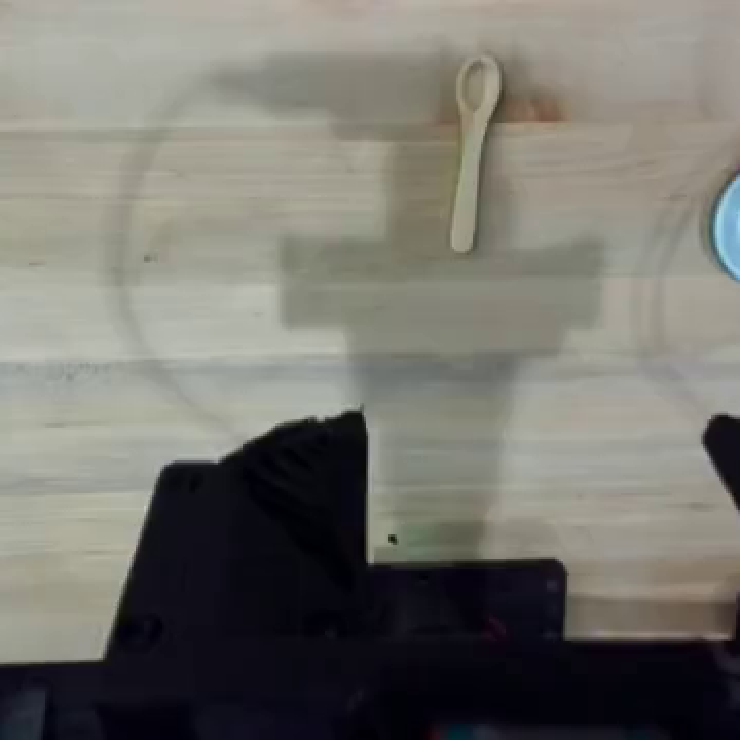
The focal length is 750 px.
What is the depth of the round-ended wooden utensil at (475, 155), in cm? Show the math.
True span ≈ 10.8 cm
Endpoints: (471, 250), (480, 57)
Apparent span = √((480 - 471)² + (250 - 57)²) = 193 px
Depth = focal length × true span / apparent span = 750 × 10.8 / 193 = 42.0 cm
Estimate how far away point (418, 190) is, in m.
0.44
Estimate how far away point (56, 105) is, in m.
0.43
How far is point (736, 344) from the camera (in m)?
0.48
